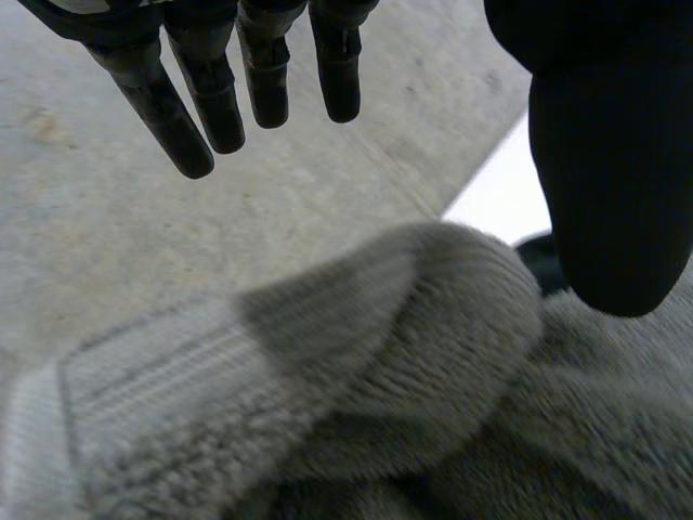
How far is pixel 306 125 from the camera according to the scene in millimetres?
524

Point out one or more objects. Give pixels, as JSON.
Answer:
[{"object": "grey towel", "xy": [379, 401]}]

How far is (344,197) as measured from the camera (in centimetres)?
54.7

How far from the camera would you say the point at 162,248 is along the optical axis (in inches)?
18.72

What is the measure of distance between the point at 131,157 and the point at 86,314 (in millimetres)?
176

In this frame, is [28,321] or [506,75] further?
[506,75]

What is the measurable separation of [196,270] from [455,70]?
0.441 metres

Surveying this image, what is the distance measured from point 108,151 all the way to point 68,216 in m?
0.080

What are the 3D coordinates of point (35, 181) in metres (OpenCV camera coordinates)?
(-0.318, -0.084, 0.429)

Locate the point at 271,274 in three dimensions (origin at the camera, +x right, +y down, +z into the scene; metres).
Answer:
(-0.093, 0.013, 0.520)

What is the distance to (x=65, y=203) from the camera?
1.441 feet

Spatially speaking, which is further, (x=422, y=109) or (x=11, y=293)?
(x=422, y=109)

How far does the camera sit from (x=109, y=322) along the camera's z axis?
1.514ft

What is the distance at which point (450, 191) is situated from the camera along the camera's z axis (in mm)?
602

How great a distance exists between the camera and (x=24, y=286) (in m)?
0.432

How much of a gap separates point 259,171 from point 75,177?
7.57 inches

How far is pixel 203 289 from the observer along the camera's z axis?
494mm

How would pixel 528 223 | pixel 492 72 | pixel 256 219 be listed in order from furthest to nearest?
pixel 492 72
pixel 256 219
pixel 528 223
